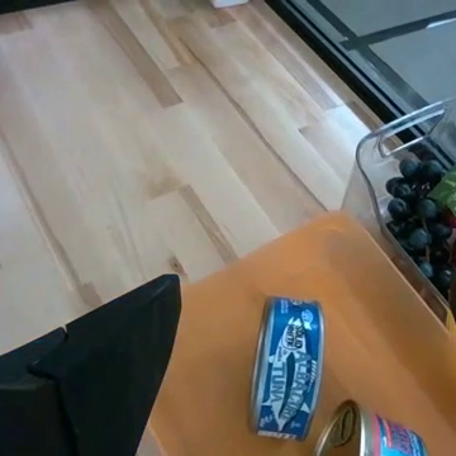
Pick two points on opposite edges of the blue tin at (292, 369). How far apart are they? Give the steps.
Physical span ≈ 3.6 cm
Endpoints: (255, 364), (321, 373)
Span in the image = √((321 - 255)² + (373 - 364)²) = 67 px
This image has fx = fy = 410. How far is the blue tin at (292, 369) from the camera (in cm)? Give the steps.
Depth = focal length × physical span / span in the image = 410 × 3.6 / 67 = 22.0 cm
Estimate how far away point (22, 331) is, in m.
0.286
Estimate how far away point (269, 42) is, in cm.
50.4
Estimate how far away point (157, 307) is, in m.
0.091
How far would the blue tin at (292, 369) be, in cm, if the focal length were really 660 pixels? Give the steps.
Depth = focal length × physical span / span in the image = 660 × 3.6 / 67 = 35.5 cm
